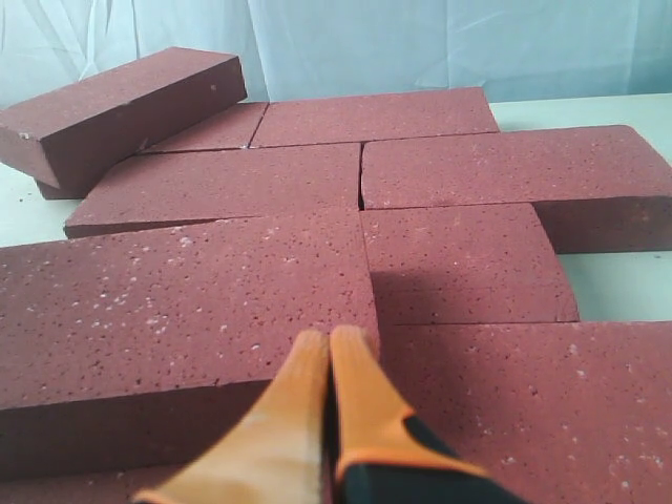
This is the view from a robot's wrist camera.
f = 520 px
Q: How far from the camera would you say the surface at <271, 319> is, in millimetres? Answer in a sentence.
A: The surface at <271, 319> sits 234 millimetres from the camera.
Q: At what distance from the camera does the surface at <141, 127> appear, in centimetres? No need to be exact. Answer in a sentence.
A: From where the picture was taken, the surface at <141, 127> is about 51 centimetres away.
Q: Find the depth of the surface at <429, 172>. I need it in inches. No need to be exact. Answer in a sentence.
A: Looking through the camera, the surface at <429, 172> is about 17 inches away.
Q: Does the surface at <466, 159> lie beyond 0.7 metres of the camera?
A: no
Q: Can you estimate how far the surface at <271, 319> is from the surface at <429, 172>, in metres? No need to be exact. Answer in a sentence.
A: The segment joining the surface at <429, 172> and the surface at <271, 319> has a length of 0.24 metres.
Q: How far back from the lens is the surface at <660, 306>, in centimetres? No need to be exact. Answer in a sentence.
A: The estimated depth of the surface at <660, 306> from the camera is 35 centimetres.
